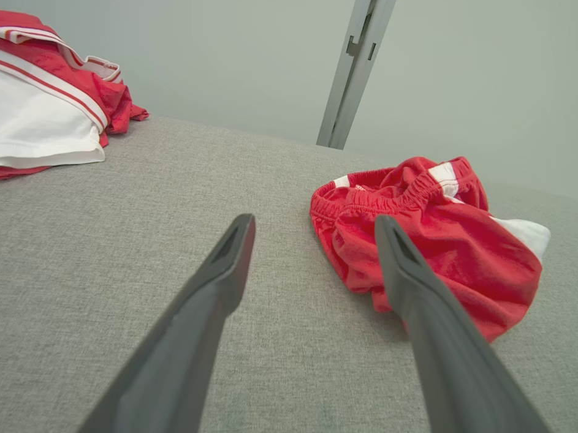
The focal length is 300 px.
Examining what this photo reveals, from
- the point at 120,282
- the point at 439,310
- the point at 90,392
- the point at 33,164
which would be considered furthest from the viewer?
the point at 33,164

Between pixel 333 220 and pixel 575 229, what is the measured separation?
1.392 ft

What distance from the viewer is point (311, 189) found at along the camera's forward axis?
0.33 m

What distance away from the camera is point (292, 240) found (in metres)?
0.26

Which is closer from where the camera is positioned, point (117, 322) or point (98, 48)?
point (117, 322)

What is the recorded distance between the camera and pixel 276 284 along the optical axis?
8.66 inches

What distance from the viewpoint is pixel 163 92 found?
0.66 meters

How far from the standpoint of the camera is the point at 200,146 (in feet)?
1.18

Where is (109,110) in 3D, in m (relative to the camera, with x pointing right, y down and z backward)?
(-0.193, -0.115, -0.325)

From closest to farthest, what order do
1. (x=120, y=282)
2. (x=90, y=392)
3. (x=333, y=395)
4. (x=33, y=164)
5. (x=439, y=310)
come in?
(x=439, y=310) → (x=90, y=392) → (x=333, y=395) → (x=120, y=282) → (x=33, y=164)

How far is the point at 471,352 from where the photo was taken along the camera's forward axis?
0.06m

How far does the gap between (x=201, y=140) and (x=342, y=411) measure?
0.32m

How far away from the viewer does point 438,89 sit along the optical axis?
0.69m

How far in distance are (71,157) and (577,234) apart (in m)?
0.63

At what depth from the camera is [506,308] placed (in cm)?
19.9

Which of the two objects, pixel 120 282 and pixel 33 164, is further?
pixel 33 164

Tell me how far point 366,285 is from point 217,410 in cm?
11.5

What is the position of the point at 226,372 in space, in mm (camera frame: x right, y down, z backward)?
(-35, 88, -172)

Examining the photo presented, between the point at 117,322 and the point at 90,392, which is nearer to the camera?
the point at 90,392

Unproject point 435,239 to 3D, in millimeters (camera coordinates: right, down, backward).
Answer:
(93, 14, -184)

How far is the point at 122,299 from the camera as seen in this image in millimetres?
190

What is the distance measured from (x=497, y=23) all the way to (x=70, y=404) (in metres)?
0.89

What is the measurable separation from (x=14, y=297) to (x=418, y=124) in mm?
799
